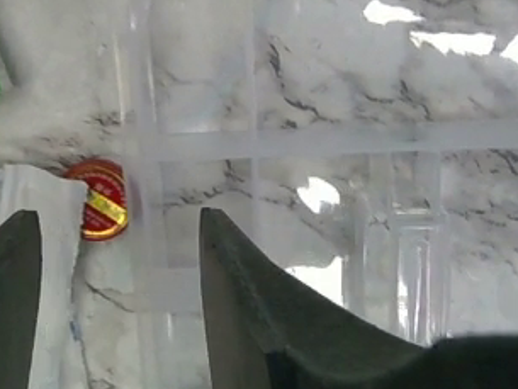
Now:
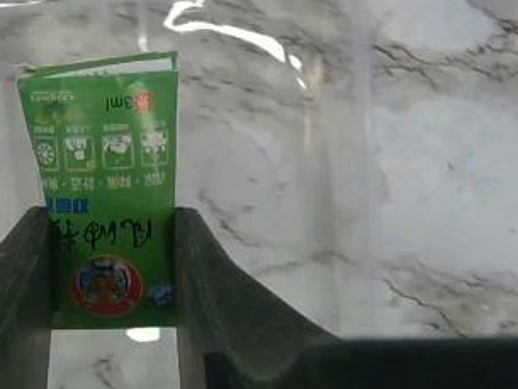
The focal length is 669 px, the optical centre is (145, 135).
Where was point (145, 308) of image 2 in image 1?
moved
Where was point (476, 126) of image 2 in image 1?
out of view
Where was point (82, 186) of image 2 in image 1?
out of view
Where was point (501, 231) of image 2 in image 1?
out of view
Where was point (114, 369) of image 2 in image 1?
out of view
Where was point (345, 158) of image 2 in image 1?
out of view
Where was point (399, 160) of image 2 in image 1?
out of view
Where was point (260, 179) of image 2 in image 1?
out of view
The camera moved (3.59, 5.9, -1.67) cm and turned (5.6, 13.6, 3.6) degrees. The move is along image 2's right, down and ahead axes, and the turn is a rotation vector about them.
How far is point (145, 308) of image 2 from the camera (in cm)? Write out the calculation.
Same point in image 1: it moved, so can't triangulate
Depth ~ 14.2 cm
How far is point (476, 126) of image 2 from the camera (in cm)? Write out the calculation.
Same point in image 1: out of view, so can't triangulate
Depth ~ 24.8 cm
